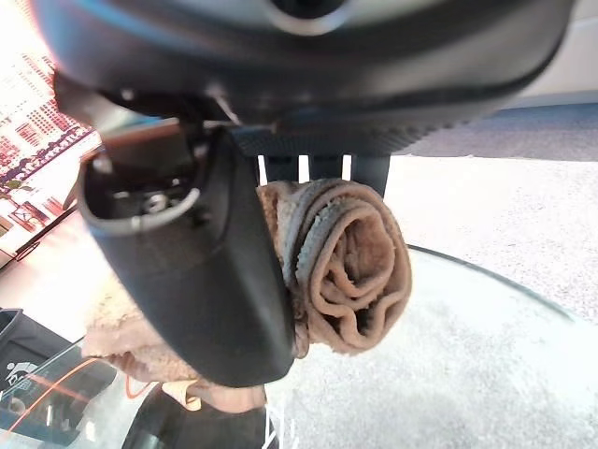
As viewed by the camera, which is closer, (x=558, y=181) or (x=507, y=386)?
(x=507, y=386)

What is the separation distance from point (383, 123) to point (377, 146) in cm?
1.3

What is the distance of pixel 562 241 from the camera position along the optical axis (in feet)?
1.544

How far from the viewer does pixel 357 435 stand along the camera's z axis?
0.435m

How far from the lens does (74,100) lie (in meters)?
0.057

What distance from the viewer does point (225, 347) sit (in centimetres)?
8.4

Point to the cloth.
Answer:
(348, 265)

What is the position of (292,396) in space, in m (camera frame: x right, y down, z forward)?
(-0.015, 0.304, 0.532)

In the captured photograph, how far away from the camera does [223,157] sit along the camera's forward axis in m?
0.065

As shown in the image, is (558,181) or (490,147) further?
(490,147)

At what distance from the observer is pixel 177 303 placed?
0.071 m

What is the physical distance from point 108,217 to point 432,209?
71.7 cm

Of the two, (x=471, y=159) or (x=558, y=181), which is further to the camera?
(x=471, y=159)

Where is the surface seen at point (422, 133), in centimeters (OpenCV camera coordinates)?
(2.8, -2.3, 6.6)

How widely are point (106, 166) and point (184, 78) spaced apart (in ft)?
0.095

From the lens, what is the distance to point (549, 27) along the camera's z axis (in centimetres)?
4.5

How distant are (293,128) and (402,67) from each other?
2.4cm

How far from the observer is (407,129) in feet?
0.210
